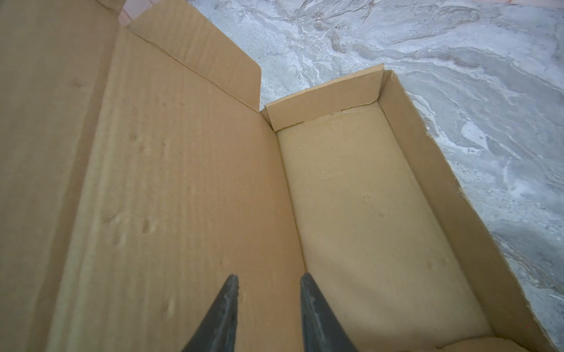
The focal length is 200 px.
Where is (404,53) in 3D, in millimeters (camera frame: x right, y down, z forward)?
(209, -169, 303)

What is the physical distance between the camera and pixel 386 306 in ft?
0.66

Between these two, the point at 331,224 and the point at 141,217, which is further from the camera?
the point at 331,224

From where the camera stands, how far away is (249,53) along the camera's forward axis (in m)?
0.40

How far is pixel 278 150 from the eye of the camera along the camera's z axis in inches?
11.79

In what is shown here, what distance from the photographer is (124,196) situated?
0.10 m

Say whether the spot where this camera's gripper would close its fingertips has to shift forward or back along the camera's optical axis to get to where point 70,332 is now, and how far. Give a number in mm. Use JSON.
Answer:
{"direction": "back", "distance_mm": 18}

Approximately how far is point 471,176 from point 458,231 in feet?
0.24

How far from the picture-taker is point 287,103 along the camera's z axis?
27.3cm

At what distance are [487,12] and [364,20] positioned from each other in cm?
16.4

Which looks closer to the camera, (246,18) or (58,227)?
(58,227)

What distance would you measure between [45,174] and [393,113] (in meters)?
0.32

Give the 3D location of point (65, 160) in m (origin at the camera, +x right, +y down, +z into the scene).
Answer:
(-0.091, -0.005, 0.089)

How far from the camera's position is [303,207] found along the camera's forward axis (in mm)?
261

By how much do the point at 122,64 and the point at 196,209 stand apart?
10.0 centimetres

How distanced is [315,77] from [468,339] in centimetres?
34.4

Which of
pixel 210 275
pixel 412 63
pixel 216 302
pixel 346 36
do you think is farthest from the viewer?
pixel 346 36

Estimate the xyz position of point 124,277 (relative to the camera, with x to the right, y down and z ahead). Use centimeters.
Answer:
(-7.0, 4.8, 9.6)

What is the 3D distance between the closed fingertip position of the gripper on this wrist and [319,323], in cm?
3.5

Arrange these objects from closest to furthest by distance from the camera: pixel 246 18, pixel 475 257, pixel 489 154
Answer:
pixel 475 257
pixel 489 154
pixel 246 18

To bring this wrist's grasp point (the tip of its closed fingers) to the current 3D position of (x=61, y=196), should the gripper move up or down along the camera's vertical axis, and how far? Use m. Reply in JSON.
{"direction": "up", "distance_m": 0.041}

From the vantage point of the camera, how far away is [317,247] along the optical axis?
0.24 meters

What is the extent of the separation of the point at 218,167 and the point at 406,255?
21.6 cm

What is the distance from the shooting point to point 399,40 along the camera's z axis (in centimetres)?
31.4

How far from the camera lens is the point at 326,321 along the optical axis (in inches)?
2.57

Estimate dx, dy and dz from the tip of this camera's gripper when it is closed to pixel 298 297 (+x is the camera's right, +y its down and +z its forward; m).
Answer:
(0.032, 0.071, 0.109)

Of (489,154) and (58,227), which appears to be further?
(489,154)
